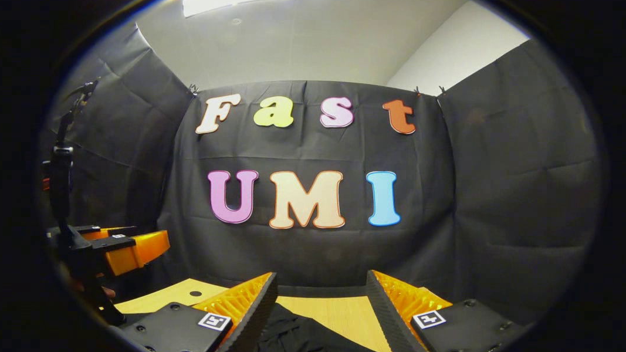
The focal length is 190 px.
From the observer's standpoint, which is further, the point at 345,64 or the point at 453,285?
the point at 345,64

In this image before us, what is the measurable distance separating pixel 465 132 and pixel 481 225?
61.8 cm

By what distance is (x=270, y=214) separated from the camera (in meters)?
0.90

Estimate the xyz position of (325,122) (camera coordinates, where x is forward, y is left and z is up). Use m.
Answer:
(1.048, -0.071, 0.340)

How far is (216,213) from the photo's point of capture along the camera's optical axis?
904 mm

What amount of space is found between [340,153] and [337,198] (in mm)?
262

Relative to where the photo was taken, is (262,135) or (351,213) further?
(262,135)

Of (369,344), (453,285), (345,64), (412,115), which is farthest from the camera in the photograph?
(345,64)

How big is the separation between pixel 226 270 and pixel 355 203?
0.77 metres

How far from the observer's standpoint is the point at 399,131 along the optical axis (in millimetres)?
1020

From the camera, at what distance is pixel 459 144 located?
912mm

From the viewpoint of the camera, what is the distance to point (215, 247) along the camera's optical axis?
84.8cm

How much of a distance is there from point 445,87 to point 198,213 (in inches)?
78.09

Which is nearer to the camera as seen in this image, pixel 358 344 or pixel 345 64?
pixel 358 344

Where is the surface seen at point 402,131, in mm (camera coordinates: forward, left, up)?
(1021, -515, 314)

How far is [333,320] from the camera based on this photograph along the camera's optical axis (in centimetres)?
43.4

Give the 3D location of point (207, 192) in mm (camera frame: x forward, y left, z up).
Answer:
(937, 570, -80)

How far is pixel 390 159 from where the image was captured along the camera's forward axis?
960mm

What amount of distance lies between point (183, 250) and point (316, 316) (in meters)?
0.85

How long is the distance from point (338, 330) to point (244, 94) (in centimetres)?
145.6

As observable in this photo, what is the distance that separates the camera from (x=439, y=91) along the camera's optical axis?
1.20 meters

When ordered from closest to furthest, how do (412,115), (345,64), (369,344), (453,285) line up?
(369,344), (453,285), (412,115), (345,64)

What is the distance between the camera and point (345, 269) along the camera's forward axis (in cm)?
80.0
